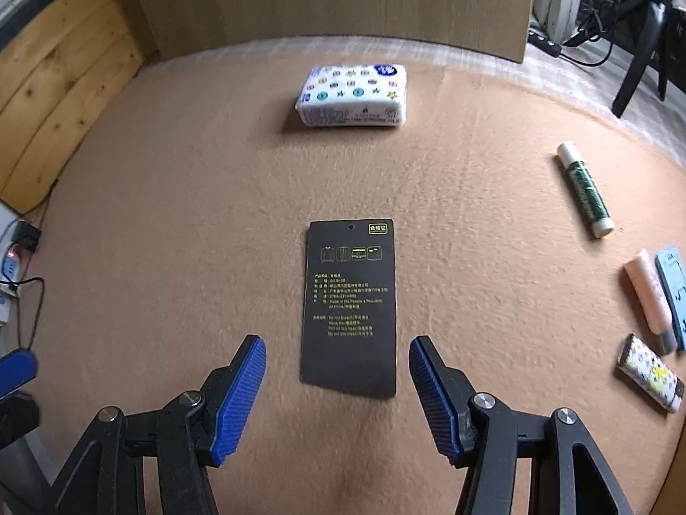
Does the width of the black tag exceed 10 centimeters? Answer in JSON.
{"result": false}
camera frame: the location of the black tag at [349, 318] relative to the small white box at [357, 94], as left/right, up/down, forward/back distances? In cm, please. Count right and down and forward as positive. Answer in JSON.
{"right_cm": -0.7, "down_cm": 14.2, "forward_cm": -2.2}
